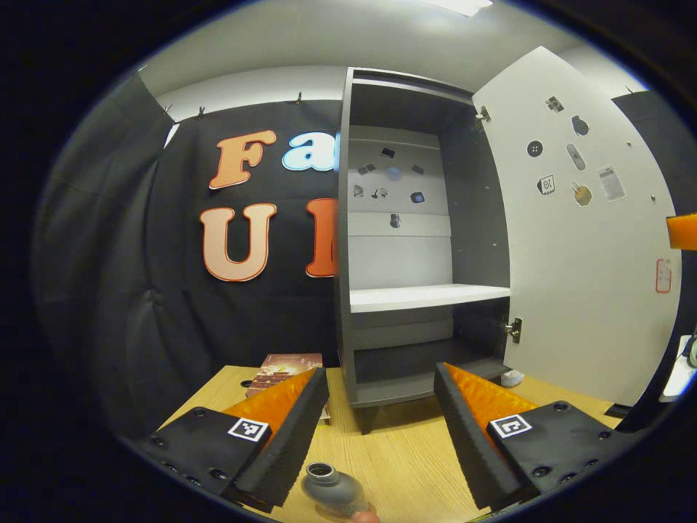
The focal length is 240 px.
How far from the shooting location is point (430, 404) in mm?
436

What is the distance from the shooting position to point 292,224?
783mm

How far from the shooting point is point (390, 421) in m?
0.399

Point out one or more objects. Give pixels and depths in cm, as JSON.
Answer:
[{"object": "open cabinet", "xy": [414, 240], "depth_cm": 61.8}]

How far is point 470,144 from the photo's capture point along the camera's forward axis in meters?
0.479

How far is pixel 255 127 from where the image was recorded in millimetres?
818

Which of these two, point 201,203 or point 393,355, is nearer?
point 393,355

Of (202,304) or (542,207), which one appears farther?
(202,304)

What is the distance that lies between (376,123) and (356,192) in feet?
0.908

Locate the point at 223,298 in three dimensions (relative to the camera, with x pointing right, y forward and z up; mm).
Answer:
(-455, 755, -147)

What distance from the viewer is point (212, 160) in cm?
78.4

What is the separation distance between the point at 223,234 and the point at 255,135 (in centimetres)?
49.8

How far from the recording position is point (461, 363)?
415mm

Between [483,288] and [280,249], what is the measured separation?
0.624 m

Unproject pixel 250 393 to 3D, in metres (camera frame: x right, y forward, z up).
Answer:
(-0.220, 0.388, -0.307)

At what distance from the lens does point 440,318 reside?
0.593m

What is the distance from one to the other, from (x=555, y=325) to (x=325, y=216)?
27.96 inches
